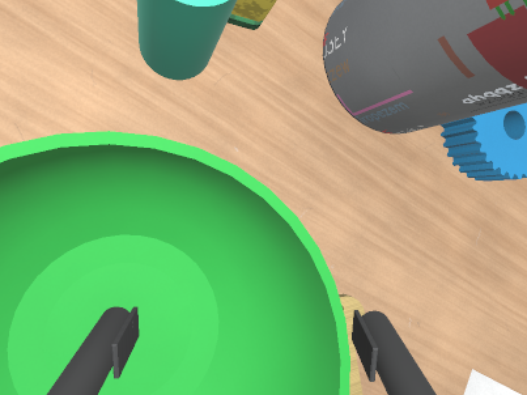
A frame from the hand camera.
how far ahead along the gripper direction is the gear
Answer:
5 cm.
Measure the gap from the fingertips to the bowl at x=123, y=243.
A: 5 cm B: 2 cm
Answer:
A
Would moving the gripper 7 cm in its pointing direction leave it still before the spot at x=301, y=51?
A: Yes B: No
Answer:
B
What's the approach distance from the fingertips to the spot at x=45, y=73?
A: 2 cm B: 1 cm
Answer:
A
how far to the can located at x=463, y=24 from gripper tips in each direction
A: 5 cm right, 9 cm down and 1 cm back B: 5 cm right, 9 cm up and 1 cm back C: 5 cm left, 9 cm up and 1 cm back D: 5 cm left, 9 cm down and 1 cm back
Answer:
B
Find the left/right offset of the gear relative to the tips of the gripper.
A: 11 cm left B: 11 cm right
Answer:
B
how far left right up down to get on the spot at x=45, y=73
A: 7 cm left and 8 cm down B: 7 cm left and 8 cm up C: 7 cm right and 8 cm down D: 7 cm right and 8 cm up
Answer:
B
